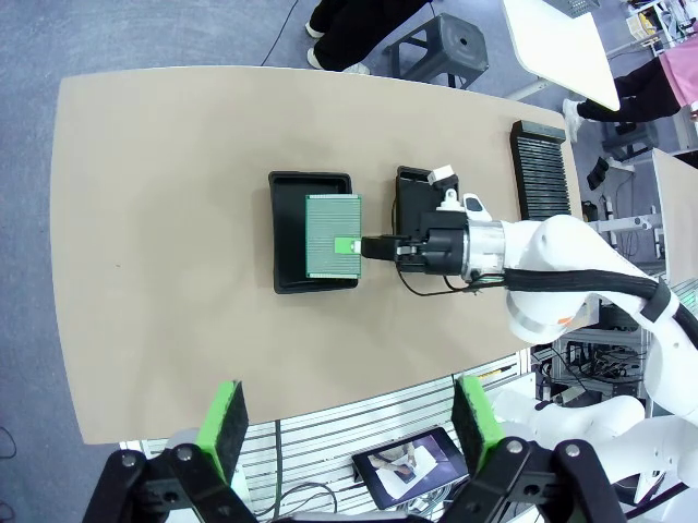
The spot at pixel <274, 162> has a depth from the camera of 24.4 inches.
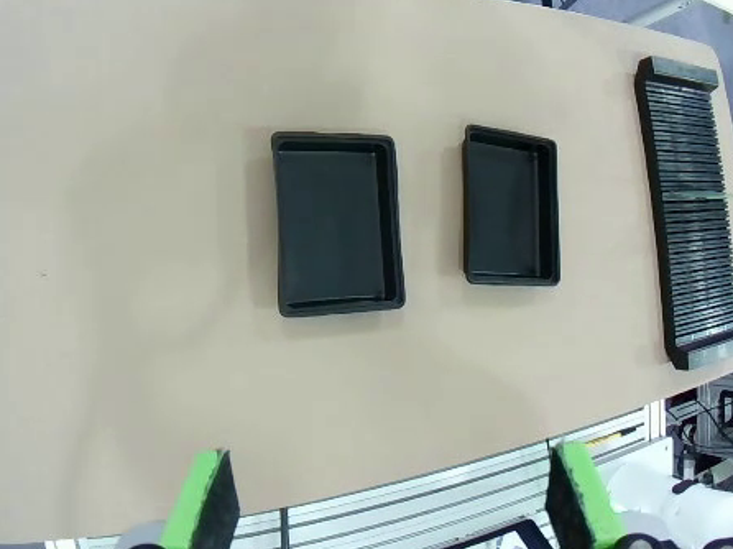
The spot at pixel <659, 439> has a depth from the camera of 39.1 inches.
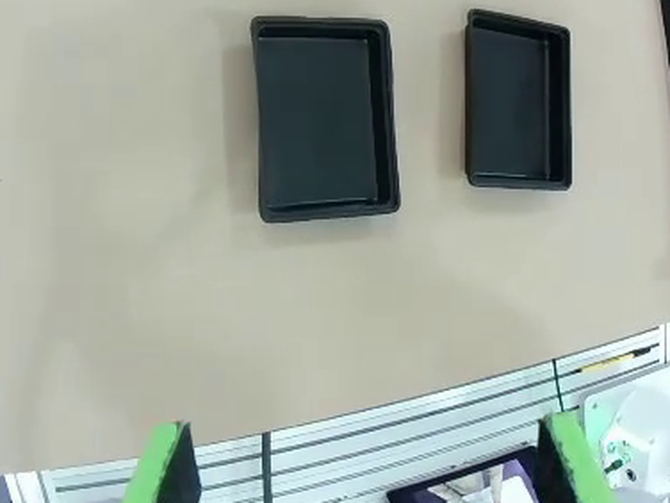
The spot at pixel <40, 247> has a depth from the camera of 21.3 inches.
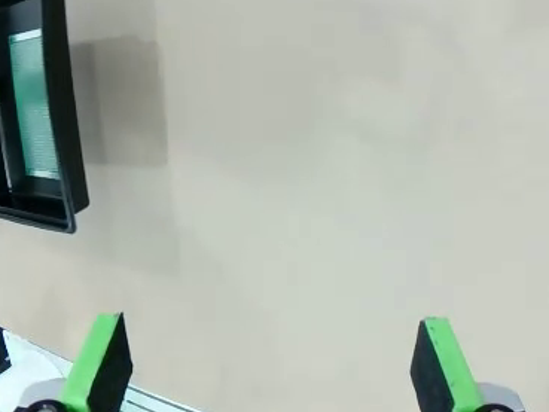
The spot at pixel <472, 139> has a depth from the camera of 11.2 inches.
